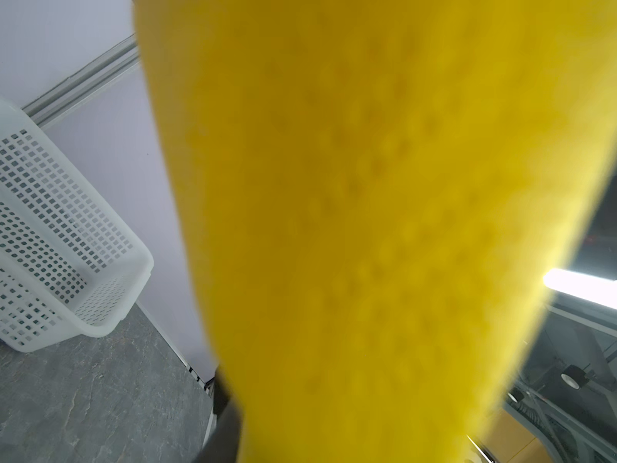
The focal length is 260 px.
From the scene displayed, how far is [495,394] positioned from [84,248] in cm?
62.8

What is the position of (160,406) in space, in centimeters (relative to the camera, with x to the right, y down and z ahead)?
(-27.6, 30.3, 47.7)

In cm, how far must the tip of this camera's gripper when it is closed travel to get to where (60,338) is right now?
39.0

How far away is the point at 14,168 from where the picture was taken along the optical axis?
41.8 cm

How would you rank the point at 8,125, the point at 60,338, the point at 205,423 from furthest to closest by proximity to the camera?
the point at 205,423
the point at 8,125
the point at 60,338

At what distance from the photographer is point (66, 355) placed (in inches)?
14.68

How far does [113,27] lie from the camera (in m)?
0.514

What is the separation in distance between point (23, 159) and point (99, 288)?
0.783 feet

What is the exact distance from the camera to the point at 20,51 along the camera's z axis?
1.442 feet

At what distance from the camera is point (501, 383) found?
0.068m

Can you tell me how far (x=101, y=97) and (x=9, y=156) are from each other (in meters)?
0.234

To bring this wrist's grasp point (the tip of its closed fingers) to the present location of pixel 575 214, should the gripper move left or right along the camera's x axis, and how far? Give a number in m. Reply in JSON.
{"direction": "right", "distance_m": 0.066}

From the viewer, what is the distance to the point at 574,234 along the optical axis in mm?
64

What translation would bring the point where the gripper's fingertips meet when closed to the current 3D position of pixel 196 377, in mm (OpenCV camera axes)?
(-271, 283, 532)

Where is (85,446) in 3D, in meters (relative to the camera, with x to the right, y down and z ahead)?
(-0.291, 0.262, 0.332)

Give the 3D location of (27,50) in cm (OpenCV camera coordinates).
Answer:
(-50.9, -30.5, 44.8)

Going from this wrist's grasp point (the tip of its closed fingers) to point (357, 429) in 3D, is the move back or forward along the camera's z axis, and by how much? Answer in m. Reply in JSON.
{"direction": "back", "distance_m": 0.035}

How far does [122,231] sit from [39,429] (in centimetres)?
30.1

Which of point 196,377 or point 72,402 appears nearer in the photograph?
point 72,402

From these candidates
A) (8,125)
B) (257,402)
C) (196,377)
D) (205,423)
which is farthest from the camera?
(196,377)

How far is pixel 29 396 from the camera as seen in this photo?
0.307 m

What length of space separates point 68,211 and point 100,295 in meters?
0.162

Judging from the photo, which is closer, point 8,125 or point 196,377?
point 8,125

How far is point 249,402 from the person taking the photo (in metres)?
0.062

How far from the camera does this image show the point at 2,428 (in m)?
0.272
